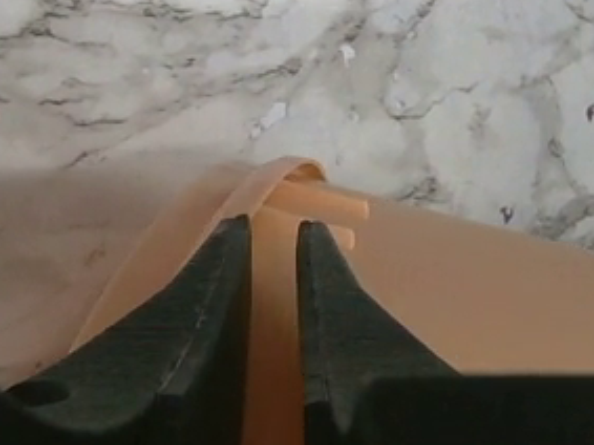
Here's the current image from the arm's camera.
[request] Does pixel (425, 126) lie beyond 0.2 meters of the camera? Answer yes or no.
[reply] Yes.
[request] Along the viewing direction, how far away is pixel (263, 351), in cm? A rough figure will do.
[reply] 14 centimeters.
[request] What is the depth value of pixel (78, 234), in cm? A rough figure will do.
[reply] 28 centimeters.
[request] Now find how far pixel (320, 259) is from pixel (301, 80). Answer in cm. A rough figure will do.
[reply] 21 centimeters.
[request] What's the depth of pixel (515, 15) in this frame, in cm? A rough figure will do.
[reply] 38 centimeters.
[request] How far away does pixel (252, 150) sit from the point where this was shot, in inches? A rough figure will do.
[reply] 12 inches.
